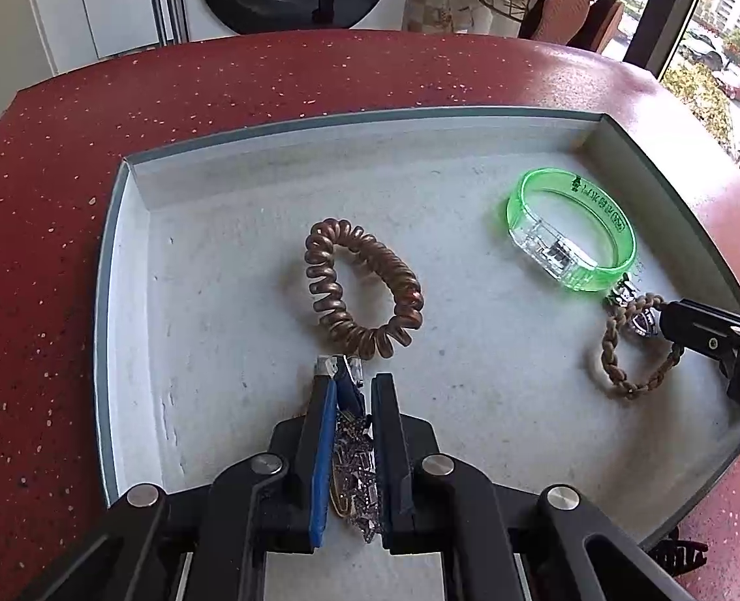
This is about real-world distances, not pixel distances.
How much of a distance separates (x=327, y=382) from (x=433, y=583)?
0.08m

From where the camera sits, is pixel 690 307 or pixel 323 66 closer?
pixel 690 307

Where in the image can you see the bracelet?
(622, 359)

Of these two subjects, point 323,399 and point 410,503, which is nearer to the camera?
point 410,503

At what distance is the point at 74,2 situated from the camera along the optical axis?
0.55 metres

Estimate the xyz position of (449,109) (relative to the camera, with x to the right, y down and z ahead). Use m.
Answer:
(0.042, -0.098, 0.189)

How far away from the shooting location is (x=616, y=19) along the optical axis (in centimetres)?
58.8

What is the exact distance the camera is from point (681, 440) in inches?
5.57

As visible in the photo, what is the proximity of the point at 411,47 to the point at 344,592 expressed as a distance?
372mm

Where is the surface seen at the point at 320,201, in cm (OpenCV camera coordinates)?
(-2.3, -4.7, 18.6)

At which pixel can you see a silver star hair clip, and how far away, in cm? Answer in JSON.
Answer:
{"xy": [355, 464], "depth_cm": 11.5}

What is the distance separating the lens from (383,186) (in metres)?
0.19

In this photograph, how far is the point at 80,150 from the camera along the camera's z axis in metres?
0.20

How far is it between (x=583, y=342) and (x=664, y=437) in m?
0.06

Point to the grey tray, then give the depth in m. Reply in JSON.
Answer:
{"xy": [110, 294], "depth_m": 0.122}

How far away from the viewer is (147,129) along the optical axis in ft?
0.70

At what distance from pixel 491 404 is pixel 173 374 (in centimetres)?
12.0

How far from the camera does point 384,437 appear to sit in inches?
3.42

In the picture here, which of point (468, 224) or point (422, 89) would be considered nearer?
point (468, 224)

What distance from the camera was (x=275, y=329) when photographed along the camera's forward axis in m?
0.15

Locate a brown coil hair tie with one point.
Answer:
[361, 288]
